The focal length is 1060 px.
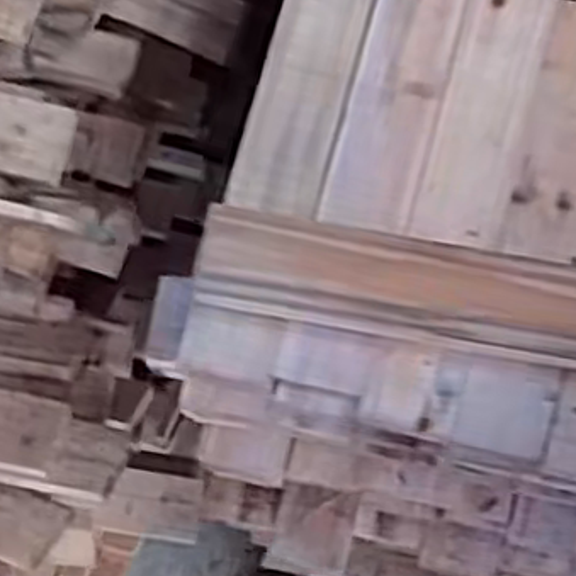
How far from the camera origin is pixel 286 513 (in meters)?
0.738

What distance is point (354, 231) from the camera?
573mm

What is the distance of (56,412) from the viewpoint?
753 millimetres

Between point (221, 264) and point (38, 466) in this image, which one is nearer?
point (221, 264)

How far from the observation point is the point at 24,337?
82.0 centimetres

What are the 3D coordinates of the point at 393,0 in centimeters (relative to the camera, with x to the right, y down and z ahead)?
(6.4, -16.8, 64.6)

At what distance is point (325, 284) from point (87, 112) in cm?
43.4

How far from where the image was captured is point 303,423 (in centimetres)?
63.2

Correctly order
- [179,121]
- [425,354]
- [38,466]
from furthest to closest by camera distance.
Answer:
[179,121] > [38,466] > [425,354]

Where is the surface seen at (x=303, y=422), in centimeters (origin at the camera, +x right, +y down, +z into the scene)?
(0.9, 8.0, 63.2)

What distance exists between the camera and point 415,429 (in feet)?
1.867

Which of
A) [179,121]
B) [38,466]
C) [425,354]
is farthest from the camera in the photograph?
[179,121]

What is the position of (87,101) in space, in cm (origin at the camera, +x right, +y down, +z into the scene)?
(-16.2, -15.2, 93.8)

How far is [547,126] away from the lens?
2.013 ft

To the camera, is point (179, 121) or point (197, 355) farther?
point (179, 121)

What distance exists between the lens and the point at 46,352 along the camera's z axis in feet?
2.617

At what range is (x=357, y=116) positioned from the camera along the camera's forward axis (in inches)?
24.55

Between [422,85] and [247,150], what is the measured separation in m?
0.108

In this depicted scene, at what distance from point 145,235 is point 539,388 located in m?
0.545

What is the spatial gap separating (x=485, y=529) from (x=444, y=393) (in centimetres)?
15.6

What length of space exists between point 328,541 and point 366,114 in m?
0.304

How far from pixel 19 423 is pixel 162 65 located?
388 millimetres
